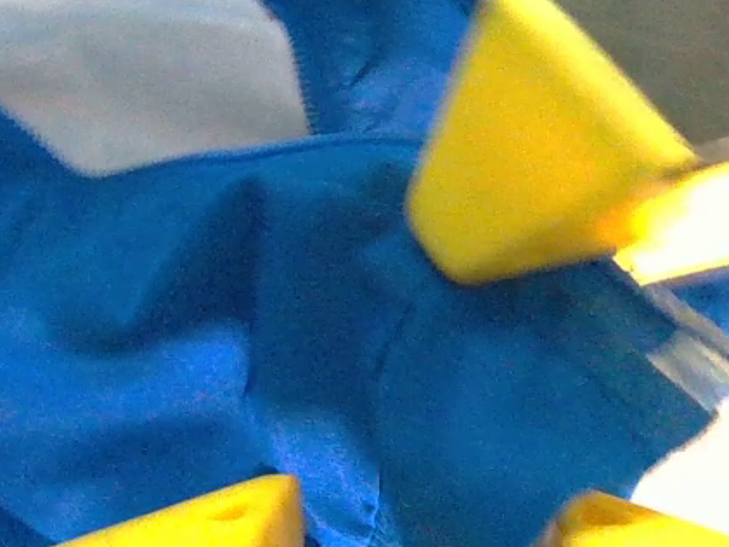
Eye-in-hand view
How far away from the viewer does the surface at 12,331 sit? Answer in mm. Around 188 millimeters
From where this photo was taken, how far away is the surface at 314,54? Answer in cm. Around 27.4 centimeters
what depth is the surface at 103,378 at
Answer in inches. Around 7.0 inches
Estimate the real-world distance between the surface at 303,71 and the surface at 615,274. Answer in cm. Around 20.4 centimeters
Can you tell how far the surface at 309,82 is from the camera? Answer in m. Around 0.269 meters
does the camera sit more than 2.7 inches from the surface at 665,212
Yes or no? Yes
